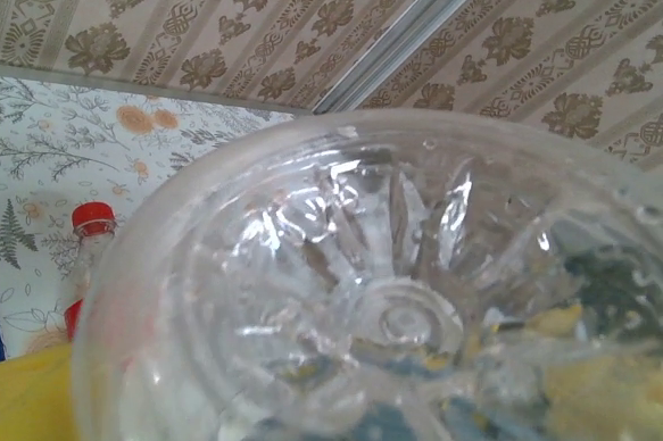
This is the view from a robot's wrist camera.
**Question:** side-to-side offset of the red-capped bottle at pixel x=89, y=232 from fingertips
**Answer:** left: 16.5 centimetres

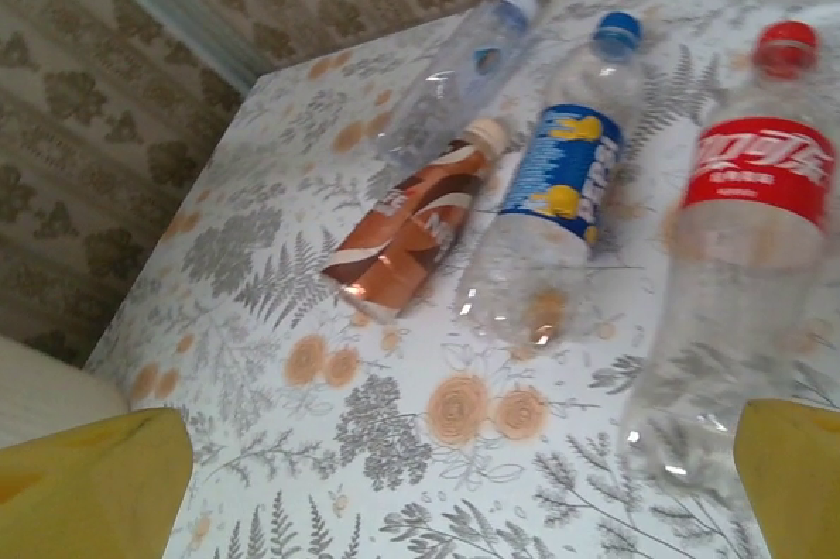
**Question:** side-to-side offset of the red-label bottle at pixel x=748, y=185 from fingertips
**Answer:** right: 12.4 centimetres

